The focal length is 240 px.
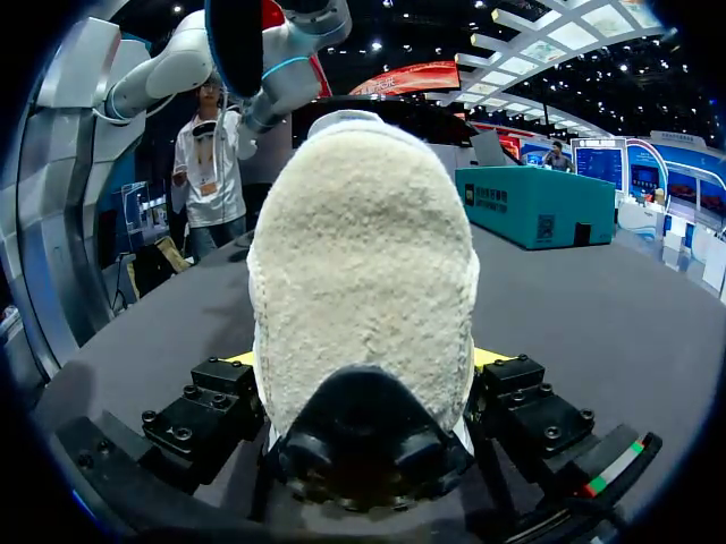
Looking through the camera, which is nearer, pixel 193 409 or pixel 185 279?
pixel 193 409

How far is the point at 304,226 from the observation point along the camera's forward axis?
6.1cm

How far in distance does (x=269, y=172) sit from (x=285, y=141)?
38.8 cm

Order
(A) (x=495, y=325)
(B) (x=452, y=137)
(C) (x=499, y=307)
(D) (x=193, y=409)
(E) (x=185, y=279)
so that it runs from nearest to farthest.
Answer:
(D) (x=193, y=409), (A) (x=495, y=325), (C) (x=499, y=307), (E) (x=185, y=279), (B) (x=452, y=137)

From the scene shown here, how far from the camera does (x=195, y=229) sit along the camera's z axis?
40.50 inches

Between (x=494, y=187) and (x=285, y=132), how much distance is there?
2486mm

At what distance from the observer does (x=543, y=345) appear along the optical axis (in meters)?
0.137

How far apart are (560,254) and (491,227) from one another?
178 millimetres

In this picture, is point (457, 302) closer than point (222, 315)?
Yes

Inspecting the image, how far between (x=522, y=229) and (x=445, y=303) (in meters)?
0.387

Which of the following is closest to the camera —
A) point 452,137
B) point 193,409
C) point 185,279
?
point 193,409

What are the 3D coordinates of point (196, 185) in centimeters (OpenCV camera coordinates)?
(-88.4, -39.1, 96.3)

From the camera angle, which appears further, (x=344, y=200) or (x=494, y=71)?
(x=494, y=71)

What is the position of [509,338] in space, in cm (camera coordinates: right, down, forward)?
(10.8, 5.9, 15.4)

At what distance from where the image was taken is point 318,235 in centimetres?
6.1

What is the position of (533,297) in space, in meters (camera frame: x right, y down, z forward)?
(0.170, 0.037, 0.203)

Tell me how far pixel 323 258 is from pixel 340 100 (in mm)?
2726

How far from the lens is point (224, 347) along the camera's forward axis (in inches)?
6.38

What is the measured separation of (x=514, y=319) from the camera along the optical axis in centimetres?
17.6

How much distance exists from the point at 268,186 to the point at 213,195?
144.0cm

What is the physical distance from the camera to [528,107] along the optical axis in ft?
12.925

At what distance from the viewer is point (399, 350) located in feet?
0.189

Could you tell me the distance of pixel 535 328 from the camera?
0.519ft
